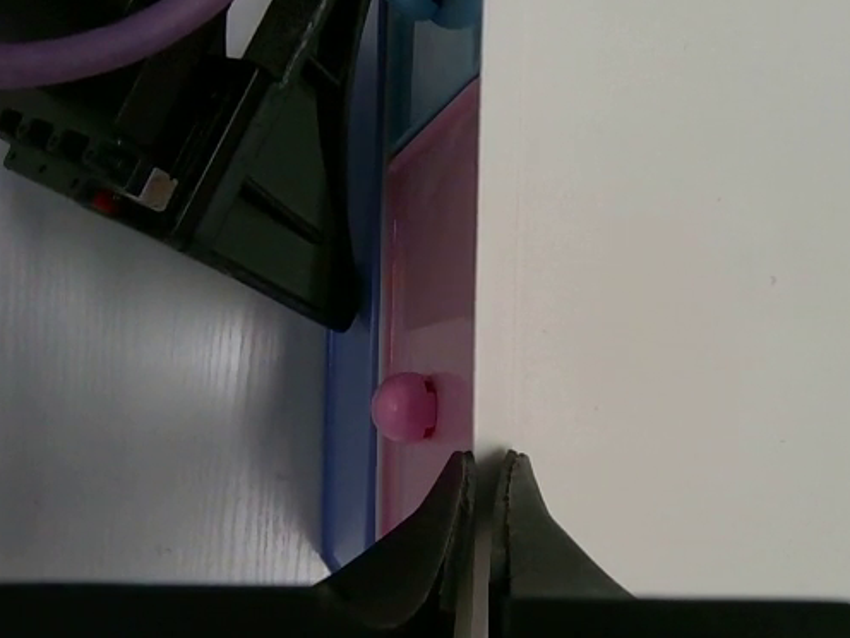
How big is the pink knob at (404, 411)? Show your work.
Real size ≈ 1.8 cm
Endpoints: (404, 373), (404, 441)
Size in pixels = 441 − 373 = 68 px
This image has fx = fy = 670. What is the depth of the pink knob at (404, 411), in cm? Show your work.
Distance = focal length × real size / size in pixels = 670 × 1.8 / 68 = 17.7 cm
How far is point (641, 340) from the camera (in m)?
0.18
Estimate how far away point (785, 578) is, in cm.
20.7
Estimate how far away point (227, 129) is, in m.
0.16
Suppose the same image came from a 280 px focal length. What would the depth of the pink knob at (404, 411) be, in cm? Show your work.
Distance = focal length × real size / size in pixels = 280 × 1.8 / 68 = 7.4 cm
